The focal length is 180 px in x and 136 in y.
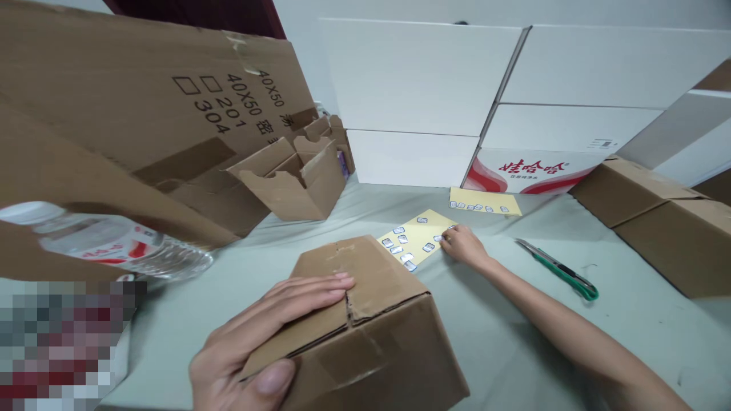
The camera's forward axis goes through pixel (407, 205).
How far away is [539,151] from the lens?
1.529 ft

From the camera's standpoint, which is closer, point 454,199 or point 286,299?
point 286,299

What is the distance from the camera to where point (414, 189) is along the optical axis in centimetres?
60.6

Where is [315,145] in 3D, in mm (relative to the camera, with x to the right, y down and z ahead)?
(-249, -216, 486)

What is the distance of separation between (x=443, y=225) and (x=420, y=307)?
1.173ft

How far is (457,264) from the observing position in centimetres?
37.9

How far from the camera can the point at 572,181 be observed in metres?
0.561

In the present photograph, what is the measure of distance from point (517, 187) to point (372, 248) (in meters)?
0.552

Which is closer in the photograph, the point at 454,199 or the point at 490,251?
the point at 490,251

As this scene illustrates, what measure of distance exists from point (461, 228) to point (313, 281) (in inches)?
12.72

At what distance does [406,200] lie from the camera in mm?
554

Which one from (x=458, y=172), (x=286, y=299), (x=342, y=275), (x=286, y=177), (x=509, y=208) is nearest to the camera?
(x=286, y=299)

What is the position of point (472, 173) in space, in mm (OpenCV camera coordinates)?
(197, -129, 552)

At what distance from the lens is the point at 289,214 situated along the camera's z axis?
43.6cm

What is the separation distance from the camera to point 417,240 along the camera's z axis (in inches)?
16.83

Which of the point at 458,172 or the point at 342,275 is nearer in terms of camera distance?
the point at 342,275

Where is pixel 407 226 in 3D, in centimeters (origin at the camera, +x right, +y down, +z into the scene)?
(-0.2, 7.0, 46.4)

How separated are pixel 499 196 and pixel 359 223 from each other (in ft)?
1.498

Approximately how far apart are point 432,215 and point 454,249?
165 mm

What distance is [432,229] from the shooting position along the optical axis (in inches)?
18.07

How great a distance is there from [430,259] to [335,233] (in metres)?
0.239

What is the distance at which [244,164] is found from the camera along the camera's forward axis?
0.352m

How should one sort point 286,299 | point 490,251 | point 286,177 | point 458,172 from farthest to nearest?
point 458,172
point 490,251
point 286,177
point 286,299
